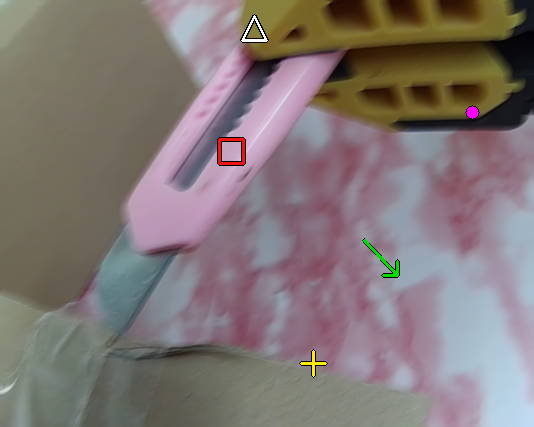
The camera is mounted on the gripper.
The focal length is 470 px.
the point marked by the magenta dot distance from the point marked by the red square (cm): 6.6
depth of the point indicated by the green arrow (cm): 25.9
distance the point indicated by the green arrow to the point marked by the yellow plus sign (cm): 6.9
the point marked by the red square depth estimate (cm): 10.2
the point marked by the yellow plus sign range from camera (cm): 24.8
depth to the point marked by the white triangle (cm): 10.5
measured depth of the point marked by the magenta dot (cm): 11.5
